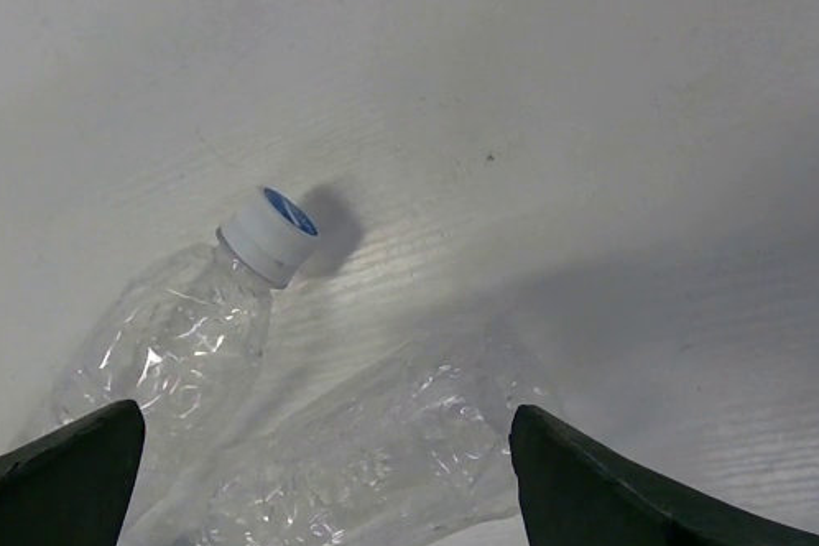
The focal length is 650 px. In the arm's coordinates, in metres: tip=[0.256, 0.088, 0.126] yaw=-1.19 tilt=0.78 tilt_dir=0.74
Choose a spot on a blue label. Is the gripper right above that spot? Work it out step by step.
Blue label: pixel (280, 203)
Spot straight below the gripper: (429, 345)
Offset right in the image: about -0.046 m
Offset up in the image: about 0.053 m
Image right, in the arm's axes = (cos(yaw), sin(yaw)) = (cos(-1.19), sin(-1.19)) = (0.372, -0.928)
Image up, in the arm's axes = (-sin(yaw), cos(yaw)) = (0.928, 0.372)
Move = offset right * image right + offset up * image up = -0.046 * (0.372, -0.928) + 0.053 * (0.928, 0.372) = (0.032, 0.062) m
Goal = tip + move = (0.256, 0.088) + (0.032, 0.062) = (0.288, 0.150) m
Distance to move = sqrt(0.032^2 + 0.062^2) = 0.070 m
Lined up (within 0.02 m)? 0.070 >= 0.02, so no
